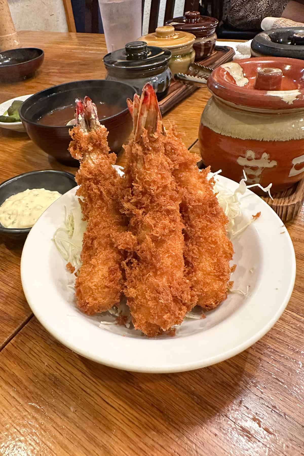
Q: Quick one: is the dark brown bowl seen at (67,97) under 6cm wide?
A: no
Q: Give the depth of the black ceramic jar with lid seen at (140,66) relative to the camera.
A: about 49.2cm
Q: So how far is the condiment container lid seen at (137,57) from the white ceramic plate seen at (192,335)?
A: about 38.7cm
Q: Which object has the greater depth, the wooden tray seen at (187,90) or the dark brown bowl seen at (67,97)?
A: the wooden tray
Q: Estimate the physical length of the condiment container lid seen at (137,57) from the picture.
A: about 9.0cm
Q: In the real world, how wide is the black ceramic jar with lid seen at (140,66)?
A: about 9.2cm
